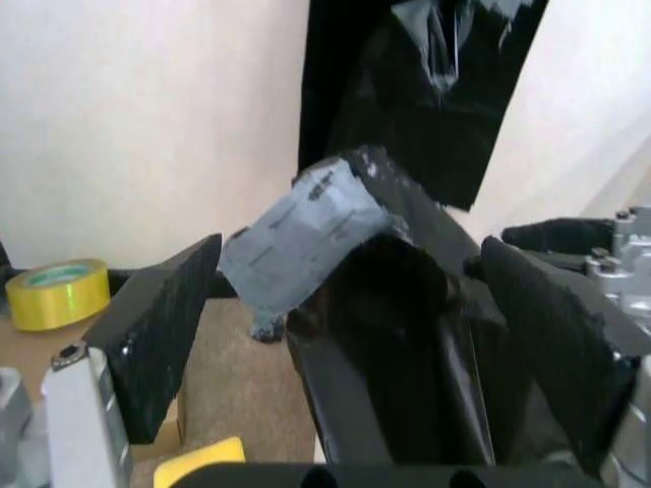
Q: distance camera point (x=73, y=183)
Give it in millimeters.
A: 487 millimeters.
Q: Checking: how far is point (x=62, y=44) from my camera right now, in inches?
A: 15.9 inches.
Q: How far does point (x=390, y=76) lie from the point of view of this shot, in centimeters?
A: 37.7 centimeters.
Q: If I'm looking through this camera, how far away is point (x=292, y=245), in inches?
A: 9.3 inches.
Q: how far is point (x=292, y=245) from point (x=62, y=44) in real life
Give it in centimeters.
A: 39.7 centimeters.
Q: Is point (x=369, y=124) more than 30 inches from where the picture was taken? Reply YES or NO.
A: NO.
